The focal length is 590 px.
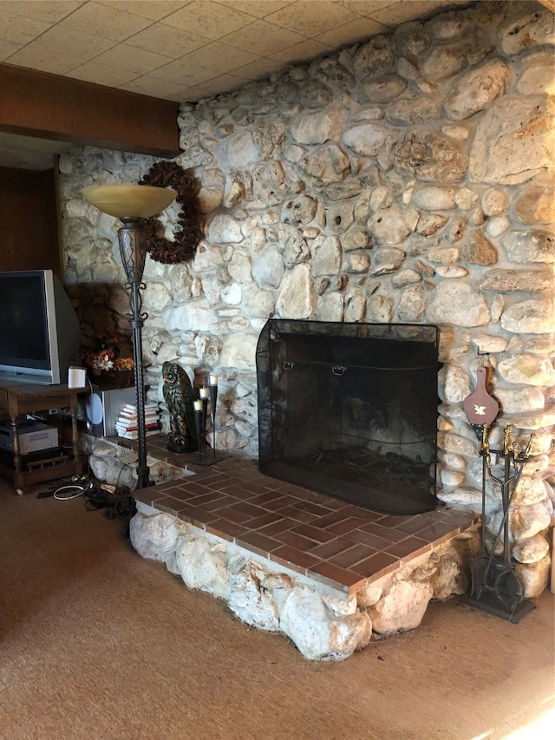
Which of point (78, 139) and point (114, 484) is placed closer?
point (78, 139)

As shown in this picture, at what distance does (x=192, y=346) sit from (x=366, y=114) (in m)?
1.62

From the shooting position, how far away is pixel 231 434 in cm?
327

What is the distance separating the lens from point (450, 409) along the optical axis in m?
2.40

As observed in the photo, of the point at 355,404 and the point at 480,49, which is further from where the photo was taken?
the point at 355,404

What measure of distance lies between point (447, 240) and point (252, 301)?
112cm

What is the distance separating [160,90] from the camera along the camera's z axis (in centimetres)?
306

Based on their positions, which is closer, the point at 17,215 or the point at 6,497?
the point at 6,497

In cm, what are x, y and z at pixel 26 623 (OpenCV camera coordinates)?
(-95, 96, 223)

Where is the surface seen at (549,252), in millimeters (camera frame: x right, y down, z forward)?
(980, -422, 2123)

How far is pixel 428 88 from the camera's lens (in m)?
2.30

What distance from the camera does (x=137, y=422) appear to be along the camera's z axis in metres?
3.31

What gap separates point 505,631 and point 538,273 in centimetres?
130

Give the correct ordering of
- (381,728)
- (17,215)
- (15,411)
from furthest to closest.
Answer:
(17,215), (15,411), (381,728)

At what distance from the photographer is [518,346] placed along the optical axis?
2.23m

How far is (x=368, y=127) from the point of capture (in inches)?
98.3

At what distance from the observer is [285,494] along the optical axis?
269cm

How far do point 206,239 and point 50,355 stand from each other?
123cm

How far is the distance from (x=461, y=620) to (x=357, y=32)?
2.33 m

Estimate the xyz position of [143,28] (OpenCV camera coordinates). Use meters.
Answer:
(-0.52, -1.34, 2.30)

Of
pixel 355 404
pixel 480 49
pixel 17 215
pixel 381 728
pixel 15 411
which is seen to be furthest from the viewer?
pixel 17 215

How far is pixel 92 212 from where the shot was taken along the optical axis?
4.11m

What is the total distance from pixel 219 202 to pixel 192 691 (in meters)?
2.36
